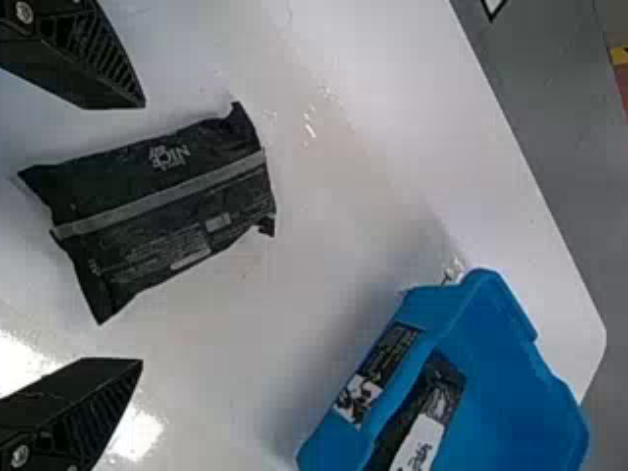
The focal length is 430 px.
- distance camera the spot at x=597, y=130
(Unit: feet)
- 7.1 feet
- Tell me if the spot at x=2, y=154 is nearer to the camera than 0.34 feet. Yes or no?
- No
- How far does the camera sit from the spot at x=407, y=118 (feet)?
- 1.2 feet
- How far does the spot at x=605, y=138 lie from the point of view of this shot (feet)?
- 7.3 feet
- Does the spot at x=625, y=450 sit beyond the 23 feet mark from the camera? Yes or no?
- No
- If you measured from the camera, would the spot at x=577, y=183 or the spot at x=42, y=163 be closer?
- The spot at x=42, y=163
